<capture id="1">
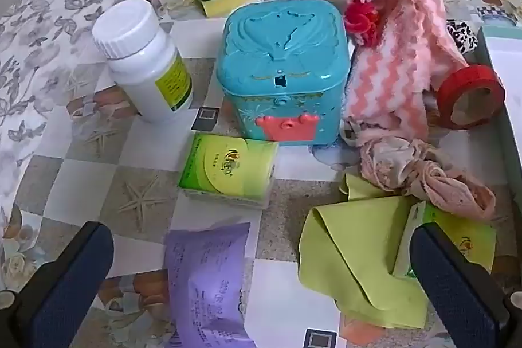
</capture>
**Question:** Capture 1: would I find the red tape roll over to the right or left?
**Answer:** right

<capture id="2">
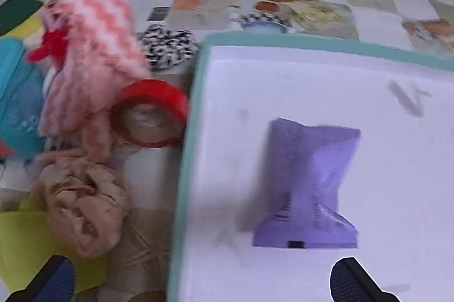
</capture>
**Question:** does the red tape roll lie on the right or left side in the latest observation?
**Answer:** left

